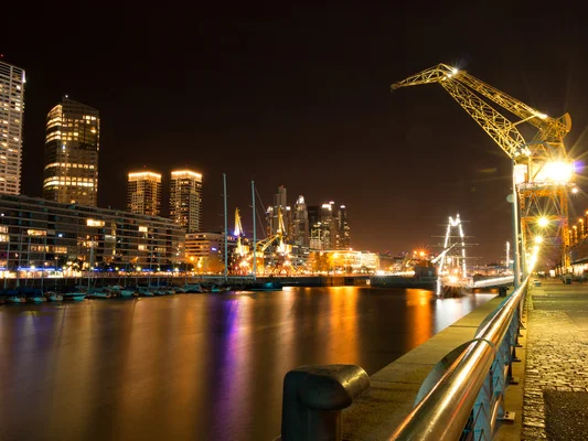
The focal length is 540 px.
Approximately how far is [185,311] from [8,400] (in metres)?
44.9

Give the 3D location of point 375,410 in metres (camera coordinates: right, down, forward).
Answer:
(1.05, 2.44, 6.85)

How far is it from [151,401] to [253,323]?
95.4 feet

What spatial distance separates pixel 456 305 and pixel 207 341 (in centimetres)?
4816

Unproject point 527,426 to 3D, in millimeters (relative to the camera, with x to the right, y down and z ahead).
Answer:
(2773, 2440, 6294)

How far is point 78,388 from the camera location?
19.3m

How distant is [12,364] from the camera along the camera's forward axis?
83.3 ft

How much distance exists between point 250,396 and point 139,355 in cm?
1201

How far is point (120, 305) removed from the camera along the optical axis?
249 ft

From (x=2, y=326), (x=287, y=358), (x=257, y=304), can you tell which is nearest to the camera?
(x=287, y=358)

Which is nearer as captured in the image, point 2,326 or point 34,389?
point 34,389

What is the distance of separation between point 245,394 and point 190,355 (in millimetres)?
9839

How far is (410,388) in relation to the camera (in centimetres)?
835

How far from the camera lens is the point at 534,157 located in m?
64.2

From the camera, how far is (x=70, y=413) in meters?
15.7

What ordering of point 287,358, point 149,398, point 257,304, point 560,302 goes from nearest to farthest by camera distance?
point 149,398 → point 287,358 → point 560,302 → point 257,304

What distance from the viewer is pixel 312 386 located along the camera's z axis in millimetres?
1982

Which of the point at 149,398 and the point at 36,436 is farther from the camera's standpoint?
the point at 149,398

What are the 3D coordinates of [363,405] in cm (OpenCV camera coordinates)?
(93, 247, 713)

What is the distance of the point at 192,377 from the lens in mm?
20768

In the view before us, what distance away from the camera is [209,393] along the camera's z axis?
1801cm

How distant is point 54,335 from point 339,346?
20.8 meters

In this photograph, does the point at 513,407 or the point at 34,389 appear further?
the point at 34,389
